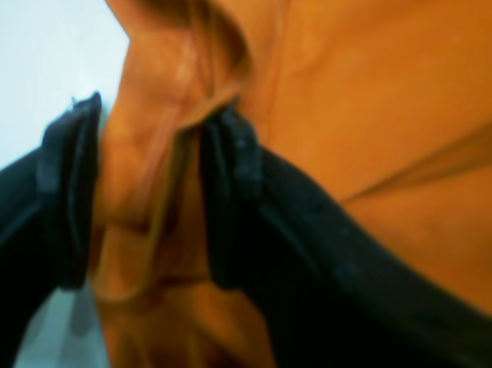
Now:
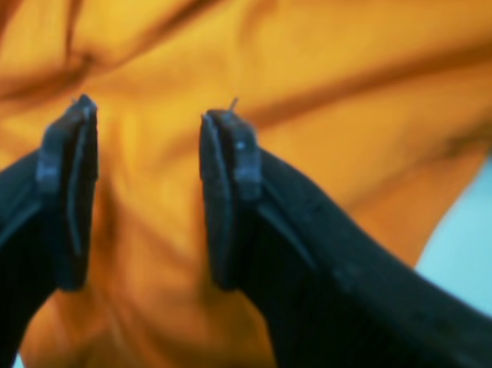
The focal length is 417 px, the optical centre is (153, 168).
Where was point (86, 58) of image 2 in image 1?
hidden
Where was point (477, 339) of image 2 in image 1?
on the gripper
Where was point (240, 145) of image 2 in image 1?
on the gripper
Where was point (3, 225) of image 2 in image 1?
on the gripper
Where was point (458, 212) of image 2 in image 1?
out of view
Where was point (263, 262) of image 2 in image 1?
on the gripper
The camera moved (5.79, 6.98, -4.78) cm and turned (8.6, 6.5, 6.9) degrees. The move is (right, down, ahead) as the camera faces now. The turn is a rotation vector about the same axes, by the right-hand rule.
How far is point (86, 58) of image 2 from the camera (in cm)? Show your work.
Same point in image 1: hidden, so can't triangulate
Estimated depth: about 18.1 cm
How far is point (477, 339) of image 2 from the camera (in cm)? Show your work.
Same point in image 1: it moves with the camera, so can't triangulate
Estimated depth: about 5.0 cm
